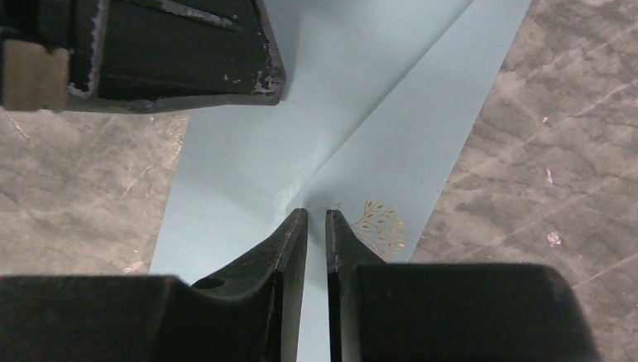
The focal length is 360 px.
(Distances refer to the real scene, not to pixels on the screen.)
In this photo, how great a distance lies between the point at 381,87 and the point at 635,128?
10.6 cm

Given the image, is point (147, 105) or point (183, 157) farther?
point (183, 157)

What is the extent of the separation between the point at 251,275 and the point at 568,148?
14.0 centimetres

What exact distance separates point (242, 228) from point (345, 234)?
0.07 meters

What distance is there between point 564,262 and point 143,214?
19.3cm

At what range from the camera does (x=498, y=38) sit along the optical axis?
0.13 metres

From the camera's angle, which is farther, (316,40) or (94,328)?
(316,40)

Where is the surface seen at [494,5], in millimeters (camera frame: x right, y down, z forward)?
(66, -66, 131)

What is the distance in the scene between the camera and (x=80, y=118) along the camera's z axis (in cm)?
15.4

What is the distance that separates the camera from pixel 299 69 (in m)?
0.14

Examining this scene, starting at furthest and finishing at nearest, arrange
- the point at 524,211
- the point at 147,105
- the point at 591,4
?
the point at 524,211, the point at 591,4, the point at 147,105

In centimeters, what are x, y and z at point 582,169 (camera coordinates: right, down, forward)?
(11.1, -0.5, 14.7)

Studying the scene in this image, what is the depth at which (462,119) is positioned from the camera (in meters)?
0.14

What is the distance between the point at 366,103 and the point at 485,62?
0.05m

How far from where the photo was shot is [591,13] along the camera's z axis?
0.426ft

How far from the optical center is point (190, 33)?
0.09 m

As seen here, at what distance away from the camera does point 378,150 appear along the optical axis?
14.8 cm

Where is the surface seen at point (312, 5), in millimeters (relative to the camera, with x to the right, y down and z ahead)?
(-3, -67, 134)

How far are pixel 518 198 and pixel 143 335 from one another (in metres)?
0.16

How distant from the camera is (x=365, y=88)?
14.2 centimetres

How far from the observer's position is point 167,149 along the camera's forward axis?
0.512 ft

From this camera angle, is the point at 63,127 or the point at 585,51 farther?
the point at 63,127

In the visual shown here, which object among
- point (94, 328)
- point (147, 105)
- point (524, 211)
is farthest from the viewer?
point (524, 211)
